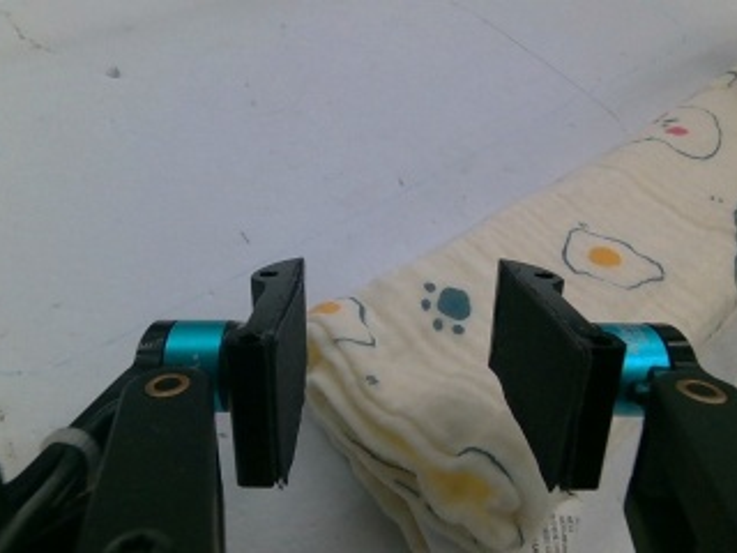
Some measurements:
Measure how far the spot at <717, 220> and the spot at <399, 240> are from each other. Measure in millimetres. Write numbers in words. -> one hundred eleven millimetres
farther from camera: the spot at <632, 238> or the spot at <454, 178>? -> the spot at <454, 178>
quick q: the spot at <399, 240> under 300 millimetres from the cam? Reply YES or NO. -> YES
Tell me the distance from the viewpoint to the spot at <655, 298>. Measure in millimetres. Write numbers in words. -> one hundred forty-seven millimetres
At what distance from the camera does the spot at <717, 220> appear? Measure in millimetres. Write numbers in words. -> one hundred seventy-eight millimetres
